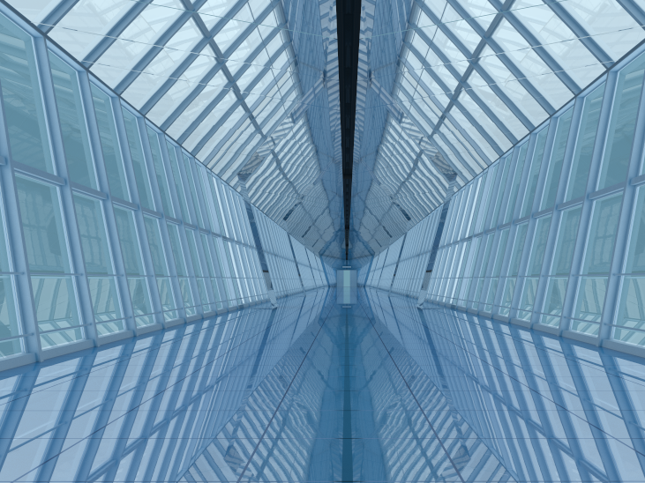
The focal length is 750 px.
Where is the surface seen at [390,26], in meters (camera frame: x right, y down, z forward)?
(0.77, -2.40, 8.19)

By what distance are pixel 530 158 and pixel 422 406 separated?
46.8 ft

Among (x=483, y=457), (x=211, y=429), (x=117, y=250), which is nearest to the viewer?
(x=483, y=457)

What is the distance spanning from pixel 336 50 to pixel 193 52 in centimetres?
258

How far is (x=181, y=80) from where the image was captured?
12.6m

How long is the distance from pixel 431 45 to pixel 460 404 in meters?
4.92

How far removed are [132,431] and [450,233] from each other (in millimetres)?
21177

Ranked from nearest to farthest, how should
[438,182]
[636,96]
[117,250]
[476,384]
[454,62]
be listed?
1. [476,384]
2. [454,62]
3. [117,250]
4. [438,182]
5. [636,96]

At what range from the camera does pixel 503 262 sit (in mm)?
18847

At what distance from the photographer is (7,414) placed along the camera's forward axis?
5.61 meters

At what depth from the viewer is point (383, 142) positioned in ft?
52.9

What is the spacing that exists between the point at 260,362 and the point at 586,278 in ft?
66.3

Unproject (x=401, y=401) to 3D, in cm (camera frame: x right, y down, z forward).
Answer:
(60, 114, 609)

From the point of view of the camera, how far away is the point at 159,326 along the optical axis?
14803 millimetres

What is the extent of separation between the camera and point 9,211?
916cm

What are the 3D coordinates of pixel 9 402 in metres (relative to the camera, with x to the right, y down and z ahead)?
(-2.31, 1.12, 6.15)

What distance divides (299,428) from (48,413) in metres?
1.82

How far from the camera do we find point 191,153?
22.6 metres

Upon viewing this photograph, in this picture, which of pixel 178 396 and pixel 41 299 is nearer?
pixel 178 396

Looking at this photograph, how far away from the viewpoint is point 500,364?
28.3 ft

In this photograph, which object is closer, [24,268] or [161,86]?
[24,268]

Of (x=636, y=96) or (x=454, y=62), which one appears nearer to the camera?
(x=454, y=62)

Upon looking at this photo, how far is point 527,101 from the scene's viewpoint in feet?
47.9
